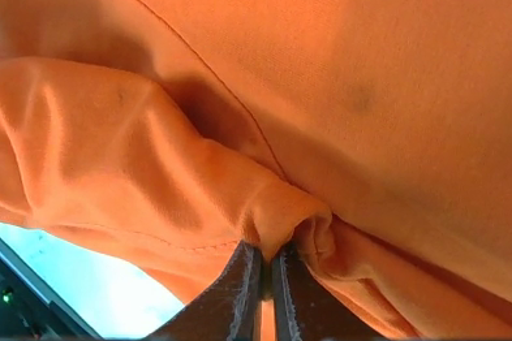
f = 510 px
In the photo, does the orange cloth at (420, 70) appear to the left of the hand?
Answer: Nope
